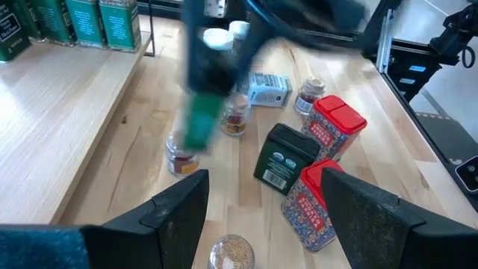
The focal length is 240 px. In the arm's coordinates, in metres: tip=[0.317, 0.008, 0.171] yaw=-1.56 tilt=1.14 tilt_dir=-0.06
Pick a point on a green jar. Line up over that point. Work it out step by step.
Green jar: pixel (55, 19)
Where the gripper would land: (237, 249)
Error right in the picture: about -0.268 m
Error up in the picture: about 0.300 m
Picture right, in the arm's axes = (cos(yaw), sin(yaw)) = (cos(-1.56), sin(-1.56)) = (0.011, -1.000)
Picture up, in the arm's axes = (-sin(yaw), cos(yaw)) = (1.000, 0.011)
Move = error right * picture right + error up * picture up = -0.268 * (0.011, -1.000) + 0.300 * (1.000, 0.011) = (0.297, 0.271) m
Target = tip + move = (0.317, 0.008) + (0.297, 0.271) = (0.614, 0.279) m
Distance to move = sqrt(0.297^2 + 0.271^2) = 0.402 m
Lined up before moving (within 0.02 m)? 0.402 >= 0.02, so no
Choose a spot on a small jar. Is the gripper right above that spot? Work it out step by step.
Small jar: pixel (312, 90)
Where the gripper would land: (237, 249)
Error right in the picture: about 0.128 m
Error up in the picture: about 0.273 m
Picture right, in the arm's axes = (cos(yaw), sin(yaw)) = (cos(-1.56), sin(-1.56)) = (0.011, -1.000)
Picture up, in the arm's axes = (-sin(yaw), cos(yaw)) = (1.000, 0.011)
Move = error right * picture right + error up * picture up = 0.128 * (0.011, -1.000) + 0.273 * (1.000, 0.011) = (0.274, -0.125) m
Target = tip + move = (0.317, 0.008) + (0.274, -0.125) = (0.591, -0.117) m
Distance to move = sqrt(0.274^2 + (-0.125)^2) = 0.301 m
Lined up (within 0.02 m)? 0.301 >= 0.02, so no
